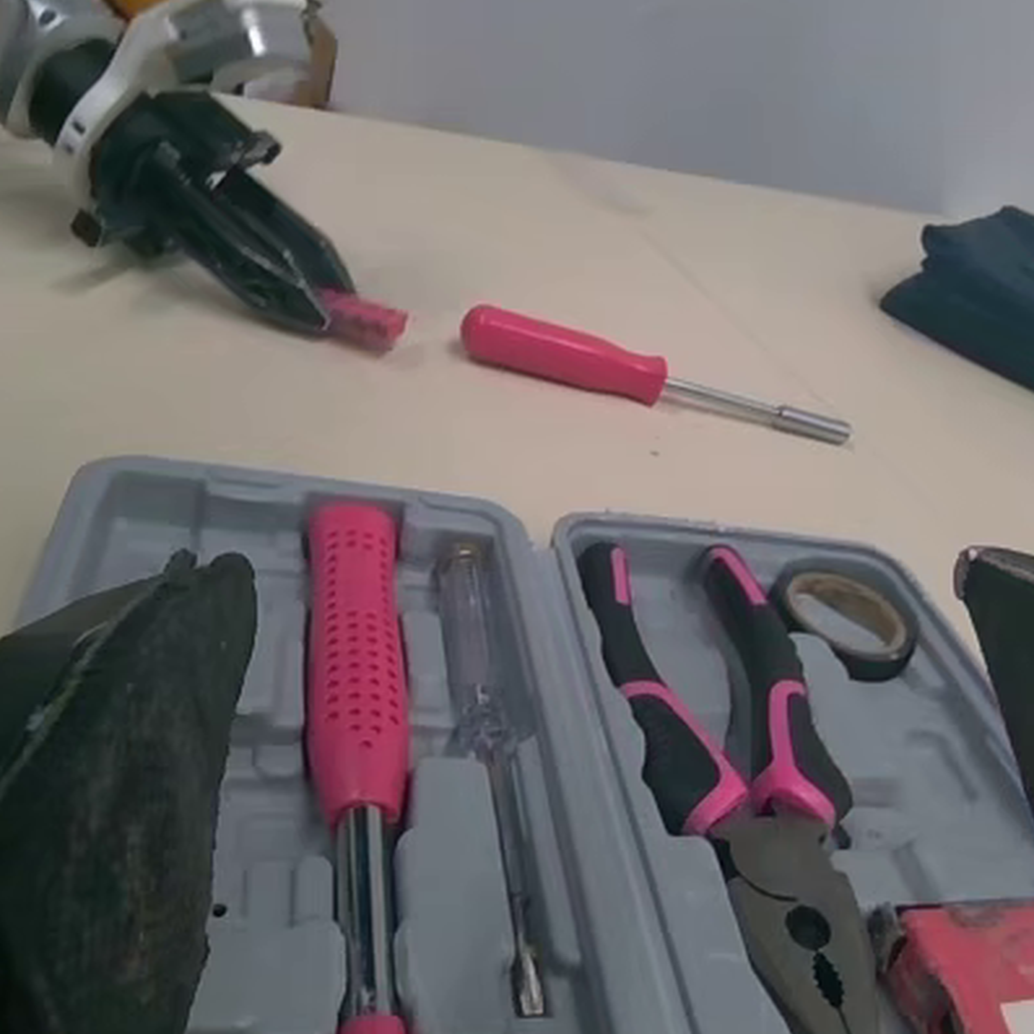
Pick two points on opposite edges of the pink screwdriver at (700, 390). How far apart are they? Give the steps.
Physical span ≈ 17.4 cm
Edges: (464, 328), (851, 430)
Apparent span = √((851 - 464)² + (430 - 328)²) = 400 px
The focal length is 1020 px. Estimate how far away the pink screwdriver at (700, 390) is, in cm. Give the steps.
Distance from the camera = focal length · physical span / apparent span = 1020 · 17.4 / 400 = 44.4 cm
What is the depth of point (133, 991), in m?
0.07
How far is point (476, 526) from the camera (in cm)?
28.8
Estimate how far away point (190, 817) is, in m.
0.08
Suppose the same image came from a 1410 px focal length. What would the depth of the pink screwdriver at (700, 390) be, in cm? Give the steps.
Distance from the camera = focal length · physical span / apparent span = 1410 · 17.4 / 400 = 61.3 cm
